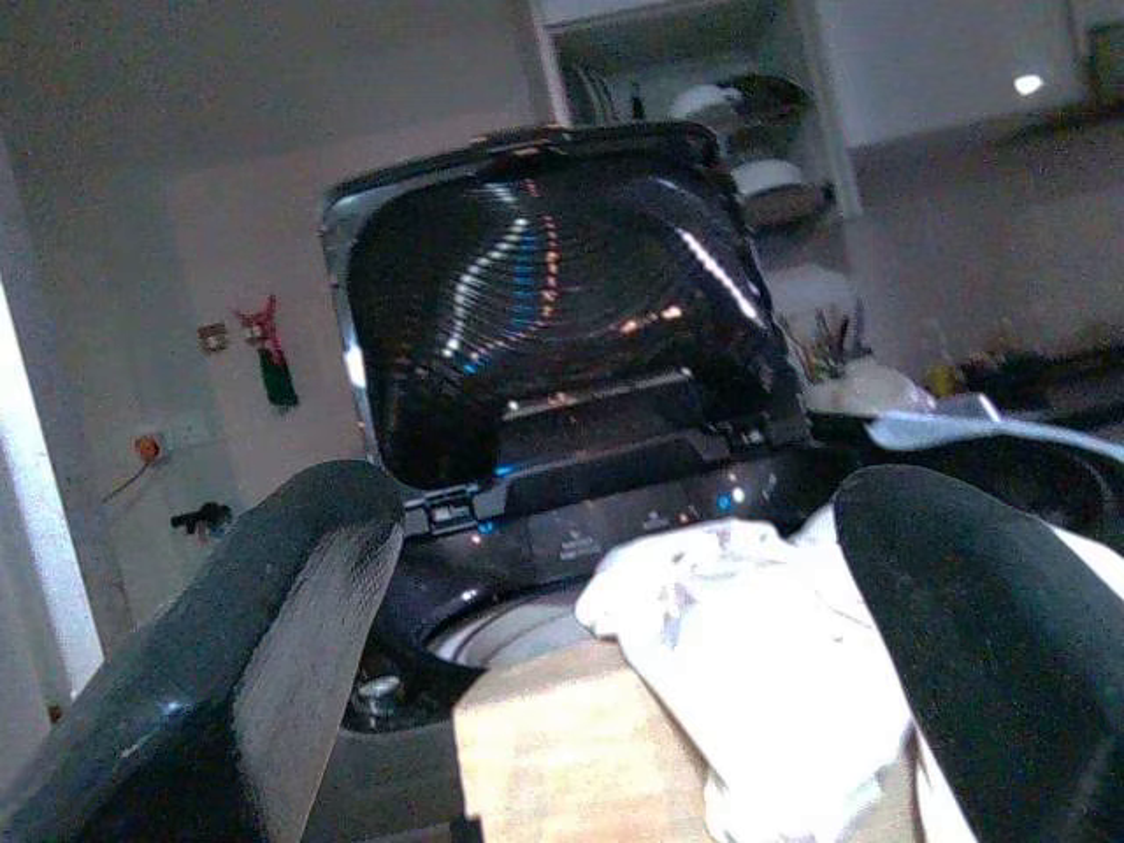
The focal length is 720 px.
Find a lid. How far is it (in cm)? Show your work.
Location: (552, 297)
Edges: (342, 331), (755, 268)
Apparent size = √((755 - 342)² + (331 - 268)²) = 418 px
Actual size ≈ 46.4 cm
Depth = focal length · actual size / apparent size = 720 · 46.4 / 418 = 79.9 cm
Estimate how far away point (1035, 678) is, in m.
0.06
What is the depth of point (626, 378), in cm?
78.2
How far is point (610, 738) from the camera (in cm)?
38.6
